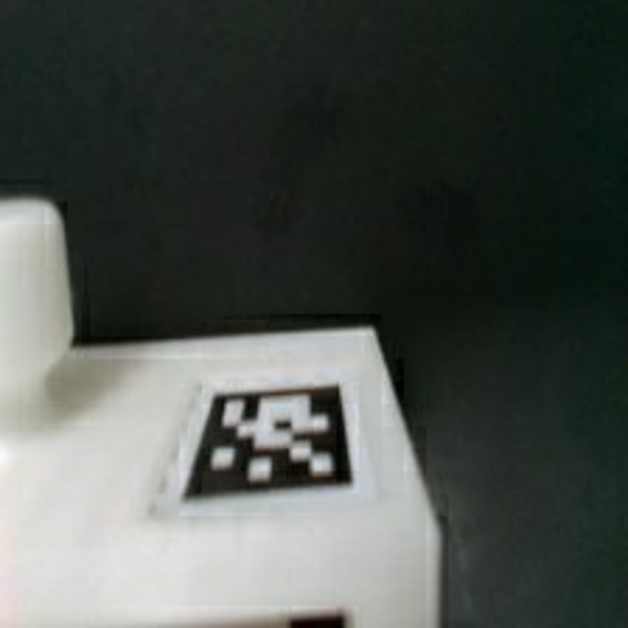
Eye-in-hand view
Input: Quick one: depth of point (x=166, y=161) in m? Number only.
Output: 0.087
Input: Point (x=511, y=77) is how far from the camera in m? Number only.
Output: 0.086
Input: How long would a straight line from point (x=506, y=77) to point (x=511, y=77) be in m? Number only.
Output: 0.001
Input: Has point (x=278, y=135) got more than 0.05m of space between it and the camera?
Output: Yep.
